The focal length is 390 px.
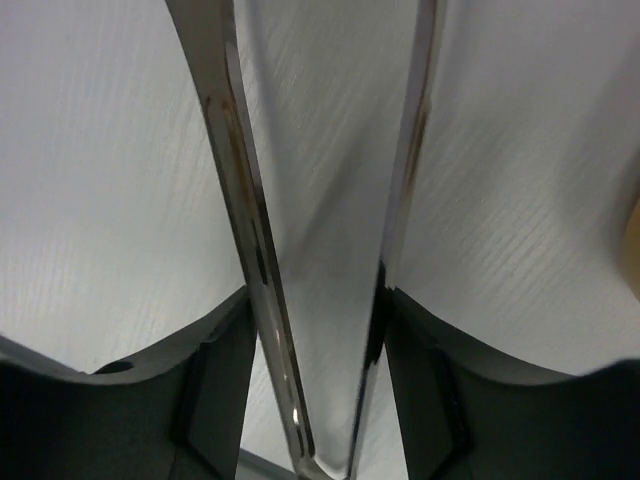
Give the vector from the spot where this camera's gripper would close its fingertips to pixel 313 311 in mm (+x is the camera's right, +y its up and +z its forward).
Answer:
(-2, -8, 9)

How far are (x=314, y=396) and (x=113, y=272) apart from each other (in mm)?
103

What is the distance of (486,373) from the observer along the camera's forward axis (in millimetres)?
68

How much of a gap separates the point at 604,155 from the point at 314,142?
90mm

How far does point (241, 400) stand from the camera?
12.2cm

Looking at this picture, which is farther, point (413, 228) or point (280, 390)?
point (280, 390)

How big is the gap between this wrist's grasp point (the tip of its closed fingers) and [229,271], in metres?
0.04

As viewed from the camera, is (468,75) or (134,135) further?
(134,135)

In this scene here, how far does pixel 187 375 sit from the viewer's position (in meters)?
0.07

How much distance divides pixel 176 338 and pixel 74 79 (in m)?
0.10

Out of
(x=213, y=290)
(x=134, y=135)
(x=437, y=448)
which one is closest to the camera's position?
(x=437, y=448)

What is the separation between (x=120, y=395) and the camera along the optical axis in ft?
0.17

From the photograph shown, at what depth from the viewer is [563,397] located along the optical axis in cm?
4.3

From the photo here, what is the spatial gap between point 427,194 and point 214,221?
7.8cm

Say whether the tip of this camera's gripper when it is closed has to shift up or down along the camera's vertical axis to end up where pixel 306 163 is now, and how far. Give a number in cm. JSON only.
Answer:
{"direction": "up", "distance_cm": 4.7}

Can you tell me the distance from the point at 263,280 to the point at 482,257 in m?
0.08

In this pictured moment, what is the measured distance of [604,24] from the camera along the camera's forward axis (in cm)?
10.6

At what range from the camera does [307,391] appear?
0.18 meters

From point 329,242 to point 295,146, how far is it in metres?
0.04

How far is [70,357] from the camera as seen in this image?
188mm

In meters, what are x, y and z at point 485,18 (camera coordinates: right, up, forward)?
(0.045, 0.063, 0.109)

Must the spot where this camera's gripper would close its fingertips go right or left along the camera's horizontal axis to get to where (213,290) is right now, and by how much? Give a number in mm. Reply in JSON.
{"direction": "left", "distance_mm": 43}

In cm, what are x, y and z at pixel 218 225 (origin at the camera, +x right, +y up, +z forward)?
(-4.0, 0.7, 14.7)

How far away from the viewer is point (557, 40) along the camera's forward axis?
0.356 feet

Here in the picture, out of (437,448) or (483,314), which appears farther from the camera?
(483,314)

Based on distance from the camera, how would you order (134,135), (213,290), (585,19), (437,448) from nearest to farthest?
1. (437,448)
2. (585,19)
3. (134,135)
4. (213,290)

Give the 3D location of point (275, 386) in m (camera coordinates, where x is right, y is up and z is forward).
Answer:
(-0.022, -0.064, 0.175)
